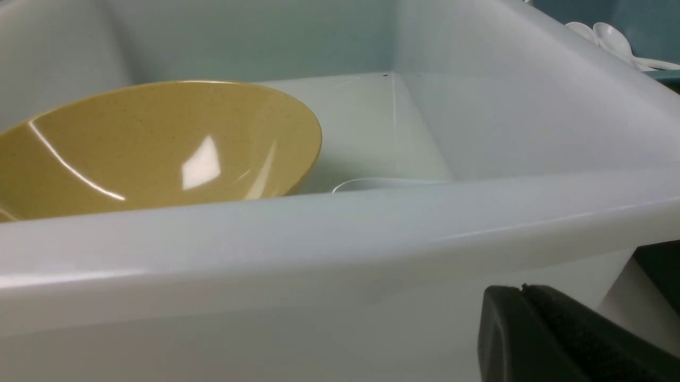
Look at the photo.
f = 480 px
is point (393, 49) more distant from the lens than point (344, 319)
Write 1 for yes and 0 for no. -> 1
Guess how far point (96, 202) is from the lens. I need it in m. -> 0.349
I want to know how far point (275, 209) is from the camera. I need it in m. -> 0.140
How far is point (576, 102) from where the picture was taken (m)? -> 0.230
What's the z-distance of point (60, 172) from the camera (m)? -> 0.342
